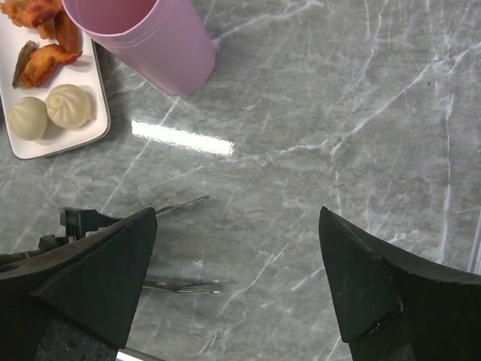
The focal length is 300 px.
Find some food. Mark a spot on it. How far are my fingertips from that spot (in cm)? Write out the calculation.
Where the fingertips would meet: pixel (235, 215), depth: about 14.9 cm
Food: pixel (27, 118), depth: about 37.9 cm
Forward = object depth - fingertip depth = 37.9 - 14.9 = 23.0 cm
Right of the fingertips: about -27.8 cm
Down from the fingertips: about -9.7 cm
Total distance = sqrt(forward^2 + right^2 + down^2) = sqrt(23.0^2 + (-27.8)^2 + (-9.7)^2) = 37.4 cm
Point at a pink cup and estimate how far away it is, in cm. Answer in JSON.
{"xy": [159, 37], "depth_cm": 27.6}
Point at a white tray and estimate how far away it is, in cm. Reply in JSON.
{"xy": [83, 74], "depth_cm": 41.9}
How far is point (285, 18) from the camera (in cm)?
39.0
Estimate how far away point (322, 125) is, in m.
0.376
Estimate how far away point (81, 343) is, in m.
0.084
